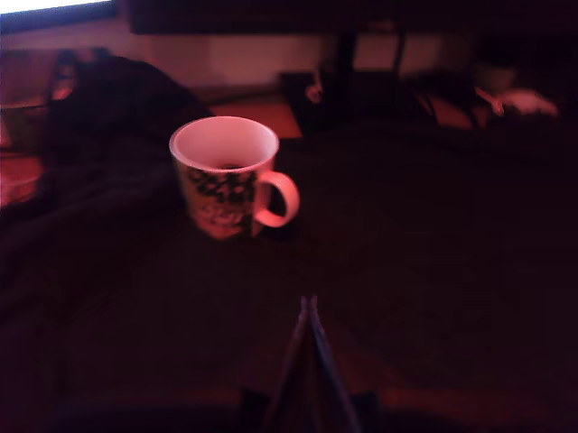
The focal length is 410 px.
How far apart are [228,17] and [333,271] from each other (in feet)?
0.959

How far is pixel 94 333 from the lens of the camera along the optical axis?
0.910 feet

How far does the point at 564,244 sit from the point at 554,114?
285mm

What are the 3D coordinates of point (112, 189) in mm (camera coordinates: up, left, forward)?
(26, 153, 350)

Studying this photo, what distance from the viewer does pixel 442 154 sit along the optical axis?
0.451m

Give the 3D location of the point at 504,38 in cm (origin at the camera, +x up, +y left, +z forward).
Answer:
(25.1, -29.3, 56.4)

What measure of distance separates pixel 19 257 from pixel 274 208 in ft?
0.642

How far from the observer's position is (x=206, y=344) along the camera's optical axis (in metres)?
0.276

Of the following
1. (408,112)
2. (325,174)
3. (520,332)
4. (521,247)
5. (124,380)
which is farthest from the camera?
(408,112)

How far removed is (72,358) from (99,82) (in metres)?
0.290

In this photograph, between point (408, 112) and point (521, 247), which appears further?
point (408, 112)

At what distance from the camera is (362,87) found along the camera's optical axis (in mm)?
586

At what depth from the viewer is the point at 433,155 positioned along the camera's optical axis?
1.479 ft

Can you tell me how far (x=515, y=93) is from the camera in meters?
0.573

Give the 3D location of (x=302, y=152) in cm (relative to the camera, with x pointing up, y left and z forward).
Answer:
(7.4, -1.2, 44.9)

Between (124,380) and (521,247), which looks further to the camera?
(521,247)

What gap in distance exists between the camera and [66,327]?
0.913 feet

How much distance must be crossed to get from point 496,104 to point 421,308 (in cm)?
38.7

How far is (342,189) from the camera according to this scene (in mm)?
409

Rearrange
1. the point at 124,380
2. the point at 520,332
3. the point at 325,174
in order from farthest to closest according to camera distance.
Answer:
1. the point at 325,174
2. the point at 520,332
3. the point at 124,380

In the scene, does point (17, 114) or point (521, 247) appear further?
point (17, 114)

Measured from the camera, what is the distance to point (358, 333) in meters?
0.289

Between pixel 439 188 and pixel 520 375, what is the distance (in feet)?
0.644
